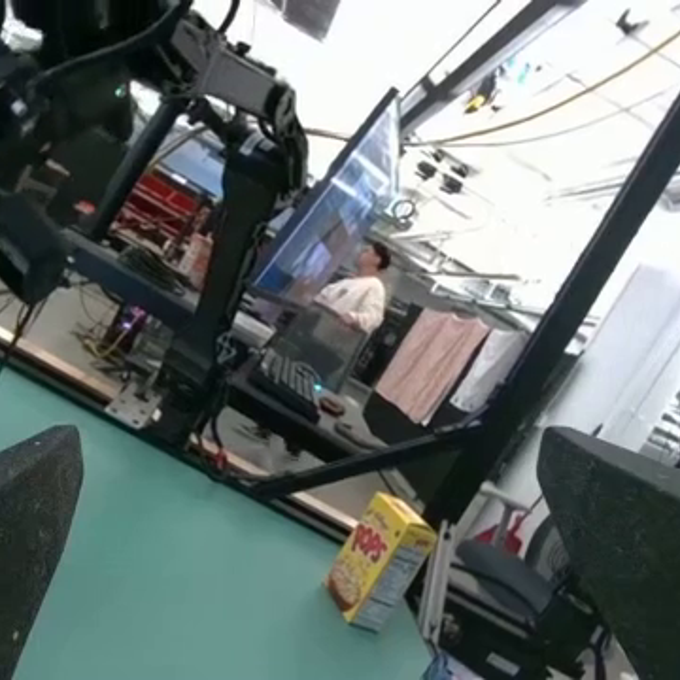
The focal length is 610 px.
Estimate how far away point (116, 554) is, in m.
0.498
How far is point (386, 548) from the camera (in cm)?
58.1
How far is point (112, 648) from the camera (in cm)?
39.7
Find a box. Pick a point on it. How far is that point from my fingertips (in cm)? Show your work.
Where the fingertips would meet: at (315, 453), depth ≈ 11.0 cm
Box: at (390, 544), depth ≈ 57.8 cm
Ahead = object depth - fingertip depth = 57.8 - 11.0 = 46.8 cm
Right of the fingertips ≈ 11.4 cm
Down from the fingertips ≈ 16.9 cm
Straight-line distance = sqrt(ahead^2 + right^2 + down^2) = sqrt(46.8^2 + 11.4^2 + 16.9^2) = 51.0 cm
